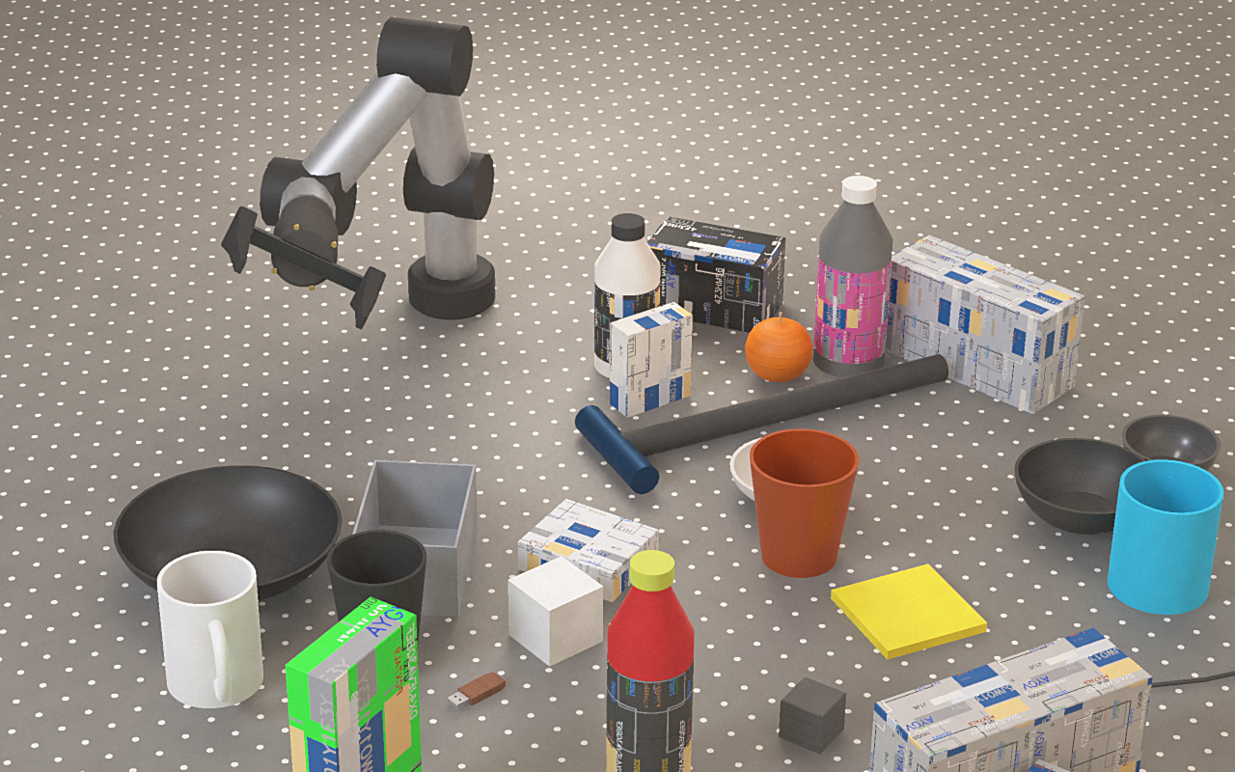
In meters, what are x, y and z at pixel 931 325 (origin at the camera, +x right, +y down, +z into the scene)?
(0.283, -0.054, 2.323)

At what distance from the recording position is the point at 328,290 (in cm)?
246.7

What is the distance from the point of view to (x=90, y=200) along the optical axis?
263.0 centimetres

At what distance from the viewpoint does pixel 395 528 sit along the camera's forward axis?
6.924 ft

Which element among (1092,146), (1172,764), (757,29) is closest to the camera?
(1172,764)

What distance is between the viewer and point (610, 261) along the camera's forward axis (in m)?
2.279

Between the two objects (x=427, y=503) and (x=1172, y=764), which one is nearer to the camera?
(x=1172, y=764)

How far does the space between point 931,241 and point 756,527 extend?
385 mm

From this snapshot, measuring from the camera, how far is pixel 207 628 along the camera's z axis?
187.1cm

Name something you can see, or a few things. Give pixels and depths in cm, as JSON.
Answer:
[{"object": "mug", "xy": [210, 628], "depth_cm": 186.0}]

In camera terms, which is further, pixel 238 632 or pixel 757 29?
pixel 757 29

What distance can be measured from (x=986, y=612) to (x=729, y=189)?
30.17 inches

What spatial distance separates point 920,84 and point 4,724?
141.0 cm

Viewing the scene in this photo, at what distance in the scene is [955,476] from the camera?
7.192 feet

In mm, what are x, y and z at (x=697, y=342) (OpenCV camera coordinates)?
(74, -41, 2388)

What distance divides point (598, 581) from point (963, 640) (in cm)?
28.7

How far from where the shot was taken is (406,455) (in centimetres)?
221.2

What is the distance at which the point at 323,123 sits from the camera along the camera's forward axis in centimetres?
279.6
